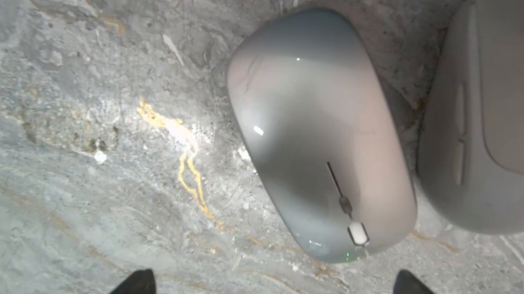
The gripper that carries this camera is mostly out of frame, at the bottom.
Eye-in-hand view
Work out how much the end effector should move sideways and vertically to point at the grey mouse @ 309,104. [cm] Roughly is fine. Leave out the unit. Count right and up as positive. [+1, +5]
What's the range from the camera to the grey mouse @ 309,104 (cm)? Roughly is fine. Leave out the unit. 10
